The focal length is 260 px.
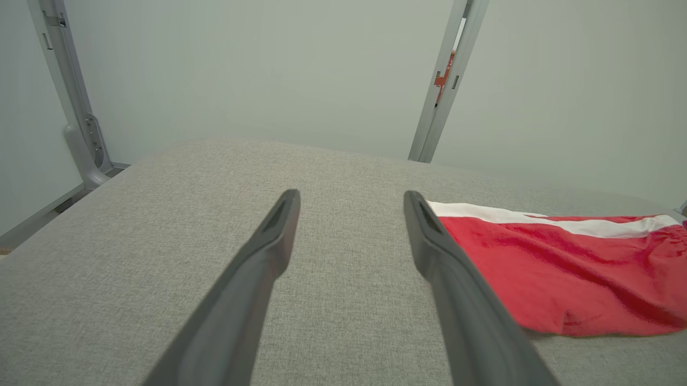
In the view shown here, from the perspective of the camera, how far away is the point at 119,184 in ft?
1.064

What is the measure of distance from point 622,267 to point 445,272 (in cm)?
34.3

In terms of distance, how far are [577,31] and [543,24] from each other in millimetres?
91

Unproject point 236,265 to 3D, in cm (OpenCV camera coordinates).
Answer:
(-2.9, 2.2, 7.0)

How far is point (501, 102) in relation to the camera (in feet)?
2.342

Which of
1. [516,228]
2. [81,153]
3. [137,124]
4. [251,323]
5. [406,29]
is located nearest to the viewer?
[251,323]

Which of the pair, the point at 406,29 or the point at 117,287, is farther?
the point at 406,29

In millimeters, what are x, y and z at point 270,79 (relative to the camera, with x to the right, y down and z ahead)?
(-195, -286, 707)

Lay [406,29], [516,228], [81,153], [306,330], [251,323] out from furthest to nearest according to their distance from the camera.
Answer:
[81,153]
[406,29]
[516,228]
[306,330]
[251,323]

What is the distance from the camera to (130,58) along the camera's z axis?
688 millimetres

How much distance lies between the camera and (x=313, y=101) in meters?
0.733

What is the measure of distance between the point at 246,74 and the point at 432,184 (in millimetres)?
578

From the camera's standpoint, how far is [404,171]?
43.2cm

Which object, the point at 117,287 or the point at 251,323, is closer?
the point at 251,323

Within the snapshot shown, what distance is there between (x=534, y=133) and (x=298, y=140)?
693 mm

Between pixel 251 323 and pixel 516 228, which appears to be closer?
pixel 251 323

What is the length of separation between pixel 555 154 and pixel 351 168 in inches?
28.92

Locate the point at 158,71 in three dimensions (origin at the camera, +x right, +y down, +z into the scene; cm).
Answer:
(-50.5, -31.0, 70.3)

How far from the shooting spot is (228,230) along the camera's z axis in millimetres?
264

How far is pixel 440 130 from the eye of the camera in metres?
0.763

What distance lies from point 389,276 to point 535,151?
0.783m

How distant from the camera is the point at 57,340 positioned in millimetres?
163

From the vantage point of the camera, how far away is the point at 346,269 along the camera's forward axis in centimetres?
24.2
